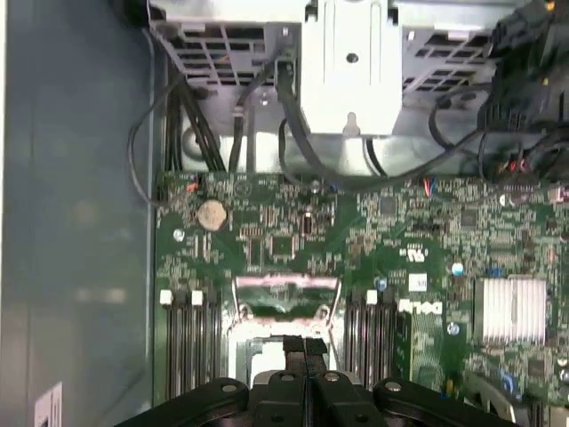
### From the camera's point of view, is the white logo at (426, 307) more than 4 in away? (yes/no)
Yes

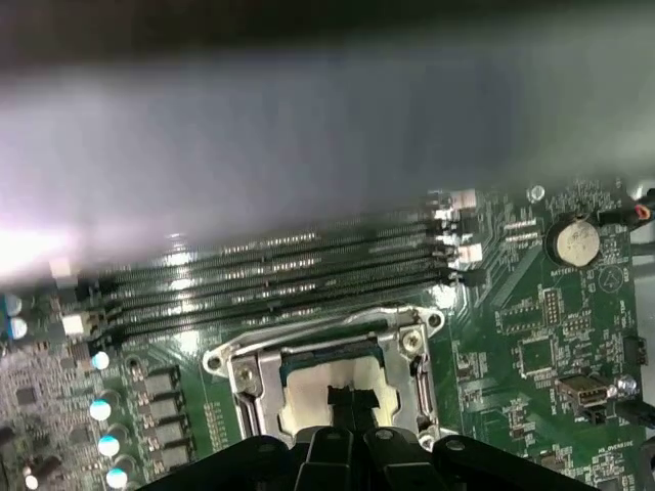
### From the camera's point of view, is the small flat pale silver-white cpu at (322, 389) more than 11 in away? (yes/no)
No

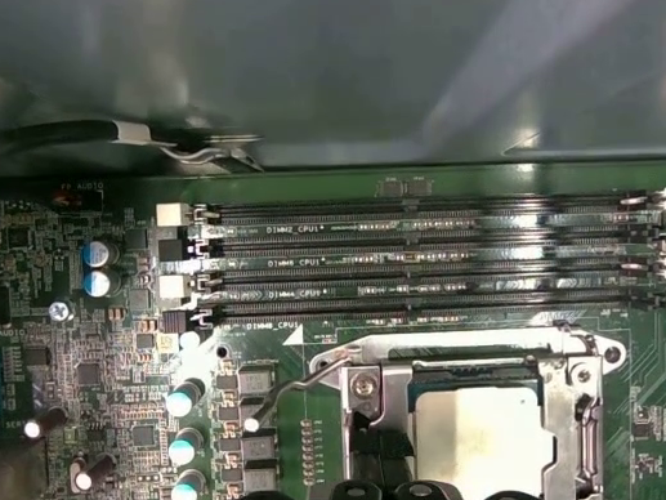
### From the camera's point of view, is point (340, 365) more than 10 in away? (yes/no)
No

